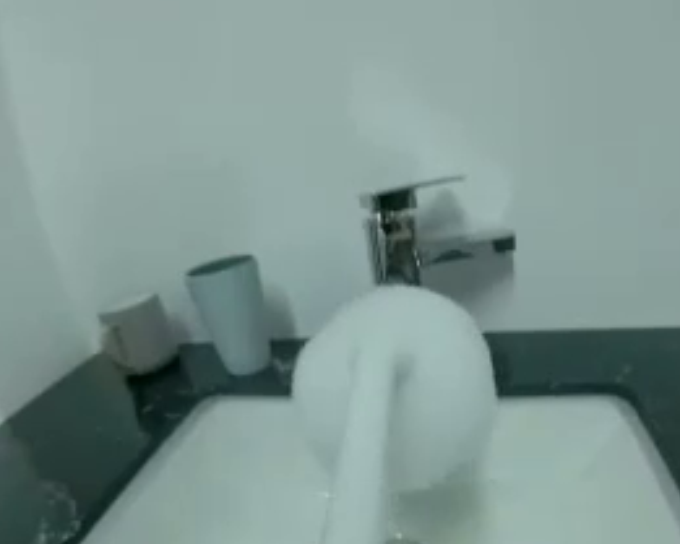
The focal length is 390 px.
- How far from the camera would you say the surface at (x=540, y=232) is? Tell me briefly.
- That's 43 centimetres.
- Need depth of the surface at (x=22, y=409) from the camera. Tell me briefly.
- 47 centimetres from the camera.
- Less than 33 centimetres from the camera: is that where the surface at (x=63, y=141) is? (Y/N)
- N
